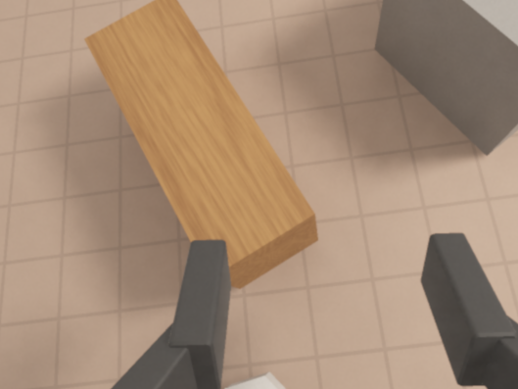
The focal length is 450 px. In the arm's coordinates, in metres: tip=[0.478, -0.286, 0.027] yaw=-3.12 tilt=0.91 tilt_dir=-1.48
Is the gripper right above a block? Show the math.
Block: at (203, 140)
Where the gripper would land, going straight down: (327, 284)
Offset right in the picture ≈ -0.039 m
Offset up in the picture ≈ 0.044 m
Picture right, in the arm's axes = (cos(yaw), sin(yaw)) = (cos(-3.12), sin(-3.12)) = (-1.000, -0.022)
Picture up, in the arm's axes = (-sin(yaw), cos(yaw)) = (0.022, -1.000)
Move = offset right × picture right + offset up × picture up = -0.039 × (-1.000, -0.022) + 0.044 × (0.022, -1.000) = (0.040, -0.043) m
Target = tip + move = (0.478, -0.286) + (0.040, -0.043) = (0.518, -0.329) m
Length of the move = √(0.040² + (-0.043)²) = 0.059 m
Lined up (within 0.02 m)? 0.059 ≥ 0.02, so no
